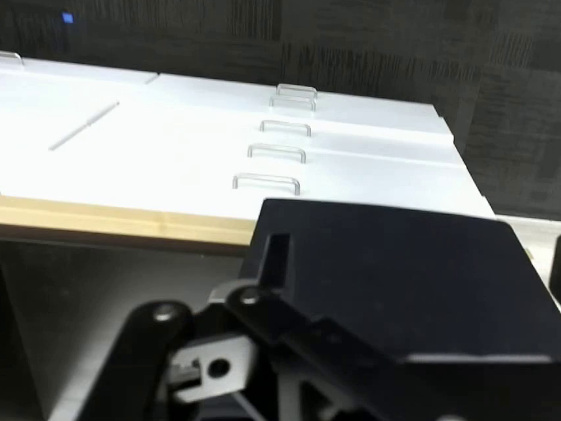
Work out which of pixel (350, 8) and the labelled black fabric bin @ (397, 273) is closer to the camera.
The labelled black fabric bin @ (397, 273)

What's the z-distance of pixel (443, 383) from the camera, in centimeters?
8.5 cm

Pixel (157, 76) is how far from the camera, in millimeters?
1449 mm

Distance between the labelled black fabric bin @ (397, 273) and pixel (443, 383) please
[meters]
0.414 m

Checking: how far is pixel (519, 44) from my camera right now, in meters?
1.387 m

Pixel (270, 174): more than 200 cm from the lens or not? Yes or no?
No

